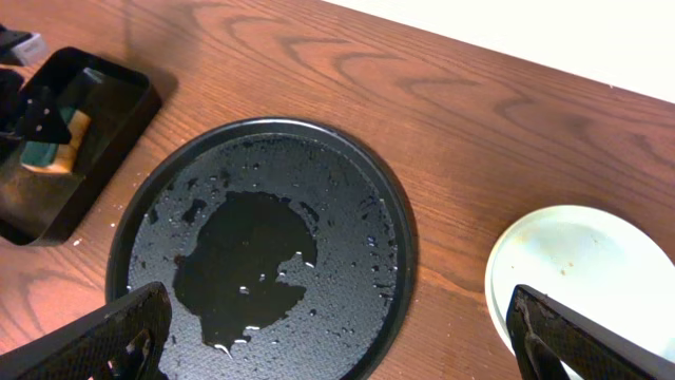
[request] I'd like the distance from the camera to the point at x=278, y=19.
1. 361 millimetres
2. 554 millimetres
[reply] 2.
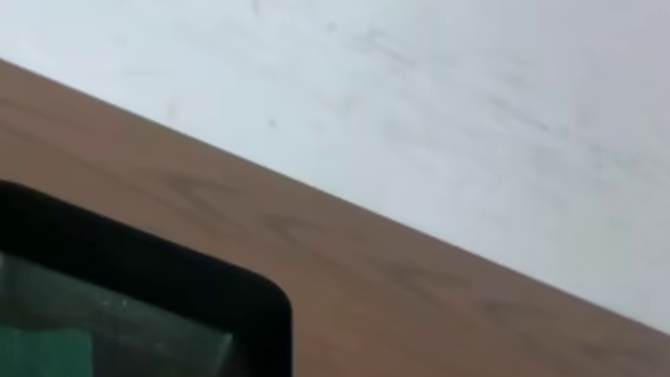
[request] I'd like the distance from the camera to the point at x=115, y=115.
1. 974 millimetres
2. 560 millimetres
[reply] 2.
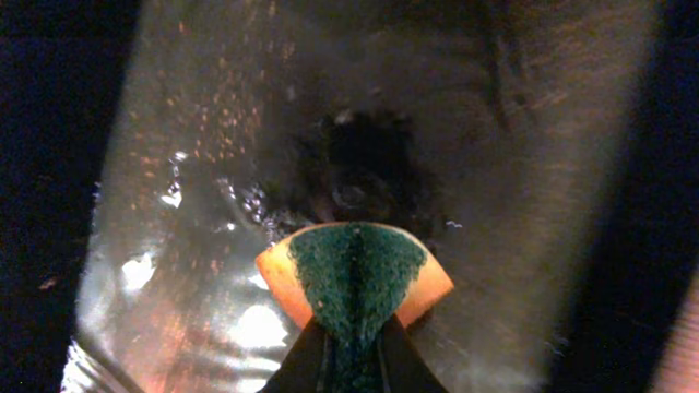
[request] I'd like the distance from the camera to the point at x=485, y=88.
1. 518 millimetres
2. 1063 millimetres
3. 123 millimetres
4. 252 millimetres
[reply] 3.
